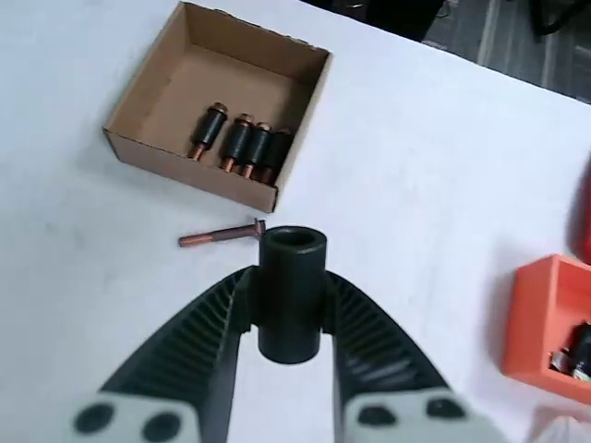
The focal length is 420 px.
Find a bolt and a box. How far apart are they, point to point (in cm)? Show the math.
Bolt: at (222, 234), depth ≈ 35.6 cm
Box: at (185, 171), depth ≈ 35.5 cm
Offset in the image plane ≈ 6.3 cm
Depth offset = 35.6 - 35.5 = 0.1 cm
Total distance = sqrt(offset in the image plane^2 + depth offset^2) = sqrt(6.3^2 + 0.1^2) = 6.3 cm
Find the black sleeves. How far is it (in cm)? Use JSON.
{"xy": [241, 145], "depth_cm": 38.1}
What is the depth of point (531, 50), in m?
1.380
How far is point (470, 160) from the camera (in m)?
0.427
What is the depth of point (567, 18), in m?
1.335
